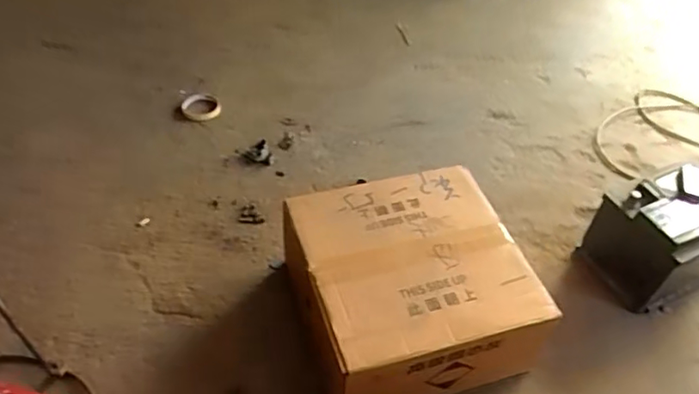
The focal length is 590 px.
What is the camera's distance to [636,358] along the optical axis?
957 mm

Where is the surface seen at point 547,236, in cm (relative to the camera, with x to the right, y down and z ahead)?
(37.9, 7.5, 111.8)

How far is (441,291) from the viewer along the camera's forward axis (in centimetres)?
83.7

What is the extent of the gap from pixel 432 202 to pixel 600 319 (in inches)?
14.34

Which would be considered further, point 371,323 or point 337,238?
point 337,238

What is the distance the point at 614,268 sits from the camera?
1009mm

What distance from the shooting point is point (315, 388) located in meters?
0.841

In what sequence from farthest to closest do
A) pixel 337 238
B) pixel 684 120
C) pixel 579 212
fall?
pixel 684 120 → pixel 579 212 → pixel 337 238

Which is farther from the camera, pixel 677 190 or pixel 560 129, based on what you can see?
pixel 560 129

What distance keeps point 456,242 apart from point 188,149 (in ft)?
2.252

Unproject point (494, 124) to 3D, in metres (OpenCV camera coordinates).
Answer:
(0.318, -0.159, 1.277)

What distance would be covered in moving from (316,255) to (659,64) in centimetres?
119.8

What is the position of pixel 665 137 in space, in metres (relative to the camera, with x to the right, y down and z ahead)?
(0.708, -0.133, 1.299)

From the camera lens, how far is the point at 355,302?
31.55 inches

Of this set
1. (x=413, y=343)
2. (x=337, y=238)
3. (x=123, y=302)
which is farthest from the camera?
(x=123, y=302)

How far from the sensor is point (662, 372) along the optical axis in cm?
93.8

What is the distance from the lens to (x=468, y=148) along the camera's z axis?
4.105 ft

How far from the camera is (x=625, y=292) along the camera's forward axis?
100.2 cm

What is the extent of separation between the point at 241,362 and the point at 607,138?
918mm

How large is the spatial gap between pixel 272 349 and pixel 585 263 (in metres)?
0.587

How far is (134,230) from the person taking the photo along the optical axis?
113.3 centimetres

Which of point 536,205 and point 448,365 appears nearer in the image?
point 448,365

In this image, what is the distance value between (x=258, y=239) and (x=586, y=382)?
61.1 cm
